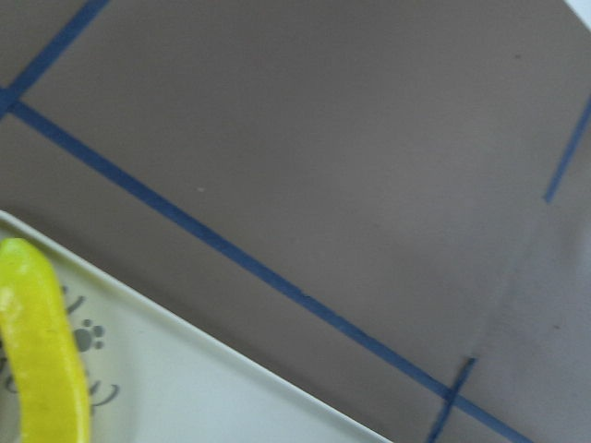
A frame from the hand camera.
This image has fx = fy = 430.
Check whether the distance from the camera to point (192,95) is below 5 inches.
no
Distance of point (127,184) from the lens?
11.2 inches
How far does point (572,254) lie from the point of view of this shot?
16.8 inches
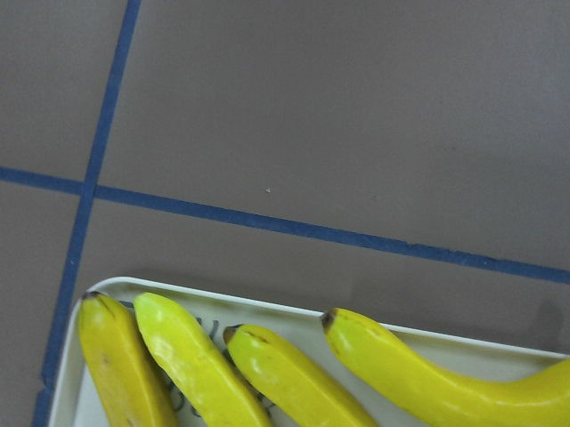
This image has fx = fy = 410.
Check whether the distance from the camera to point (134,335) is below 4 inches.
no
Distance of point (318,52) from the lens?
12.6 inches
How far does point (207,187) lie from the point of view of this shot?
12.0 inches
